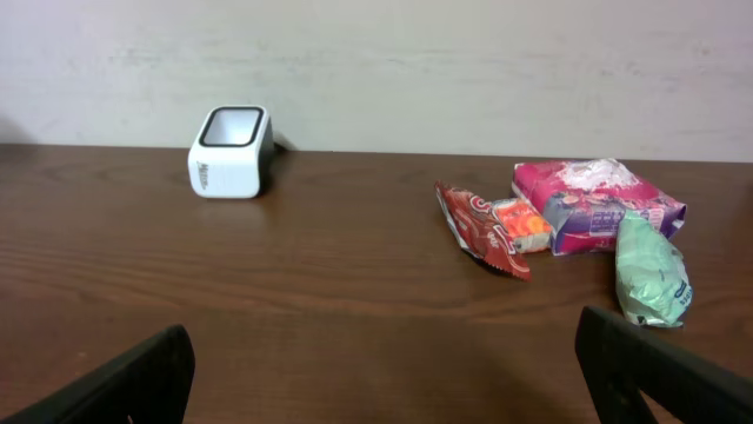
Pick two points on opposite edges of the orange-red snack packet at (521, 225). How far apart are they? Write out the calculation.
True span ≈ 7.3 cm
Opposite edges: (496, 200), (545, 249)
Span in the image = √((545 - 496)² + (249 - 200)²) = 69 px
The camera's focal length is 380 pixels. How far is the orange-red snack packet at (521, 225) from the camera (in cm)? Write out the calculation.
Depth = focal length · true span / span in the image = 380 · 7.3 / 69 = 40.2 cm
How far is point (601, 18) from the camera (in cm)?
48.9
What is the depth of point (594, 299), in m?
0.34
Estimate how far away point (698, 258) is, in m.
0.39
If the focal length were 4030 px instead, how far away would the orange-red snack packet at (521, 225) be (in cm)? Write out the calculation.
Depth = focal length · true span / span in the image = 4030 · 7.3 / 69 = 426.4 cm
